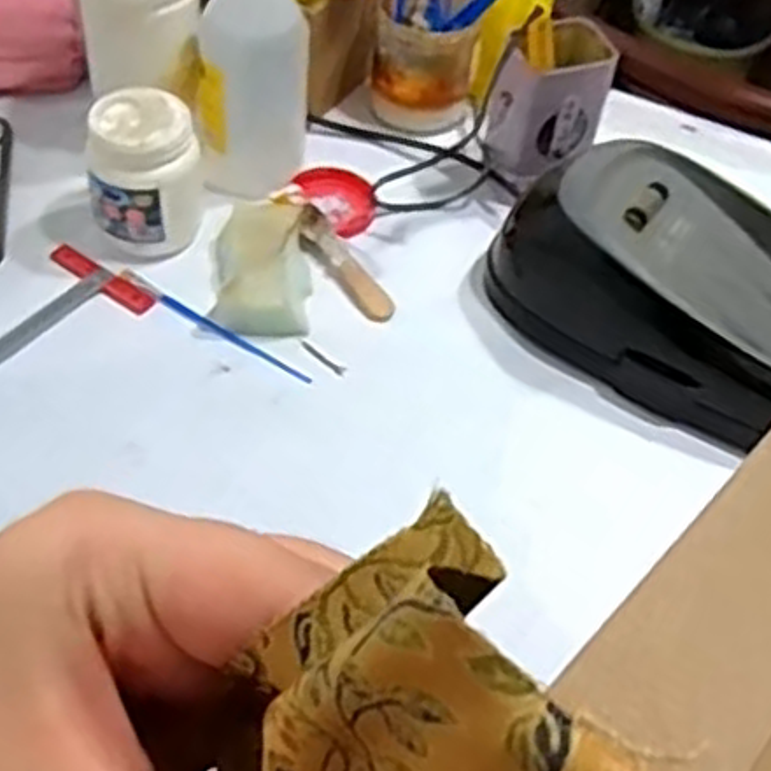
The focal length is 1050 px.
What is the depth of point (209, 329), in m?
0.73
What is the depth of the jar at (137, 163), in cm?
74.2
